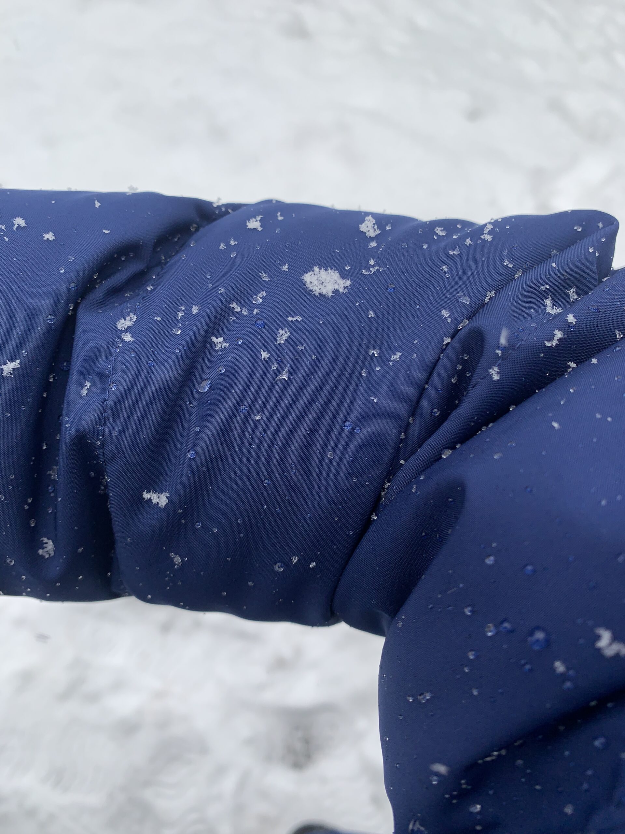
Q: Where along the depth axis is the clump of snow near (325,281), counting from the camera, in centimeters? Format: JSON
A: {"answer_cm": 22.0}
